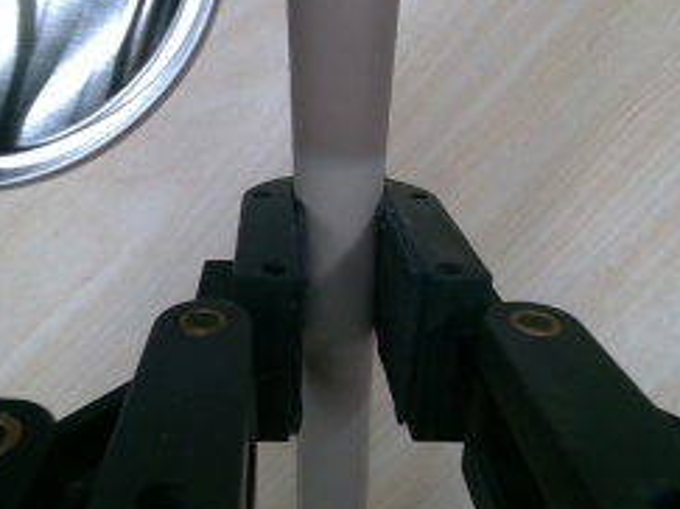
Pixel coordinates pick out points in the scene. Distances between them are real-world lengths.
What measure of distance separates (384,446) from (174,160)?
98 mm

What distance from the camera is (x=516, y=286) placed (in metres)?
0.16

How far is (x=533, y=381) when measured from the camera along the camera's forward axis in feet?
0.22

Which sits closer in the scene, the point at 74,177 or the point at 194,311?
the point at 194,311

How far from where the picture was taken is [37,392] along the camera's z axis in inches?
6.53

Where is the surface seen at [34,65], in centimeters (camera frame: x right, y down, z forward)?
(-9.3, -5.8, 17.6)

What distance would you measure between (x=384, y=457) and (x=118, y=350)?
78 mm

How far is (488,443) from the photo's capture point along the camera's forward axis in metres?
0.08

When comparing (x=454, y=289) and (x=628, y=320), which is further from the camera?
(x=628, y=320)

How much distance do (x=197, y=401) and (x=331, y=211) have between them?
0.04 m

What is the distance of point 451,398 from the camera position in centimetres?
8.5

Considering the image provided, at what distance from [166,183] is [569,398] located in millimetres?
136

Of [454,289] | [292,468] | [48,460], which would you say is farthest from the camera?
[292,468]

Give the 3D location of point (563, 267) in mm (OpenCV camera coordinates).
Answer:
(58, 3, 164)

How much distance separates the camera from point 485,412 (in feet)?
0.26

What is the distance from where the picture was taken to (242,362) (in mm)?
67

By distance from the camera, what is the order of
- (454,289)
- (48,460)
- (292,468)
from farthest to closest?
(292,468)
(454,289)
(48,460)

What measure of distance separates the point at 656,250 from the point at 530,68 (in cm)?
5.9

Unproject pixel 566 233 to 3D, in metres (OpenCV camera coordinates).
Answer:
(0.060, -0.006, 0.165)

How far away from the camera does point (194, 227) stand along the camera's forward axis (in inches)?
6.71

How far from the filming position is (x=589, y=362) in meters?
0.07

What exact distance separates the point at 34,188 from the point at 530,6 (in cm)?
15.4

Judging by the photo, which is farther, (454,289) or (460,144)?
(460,144)
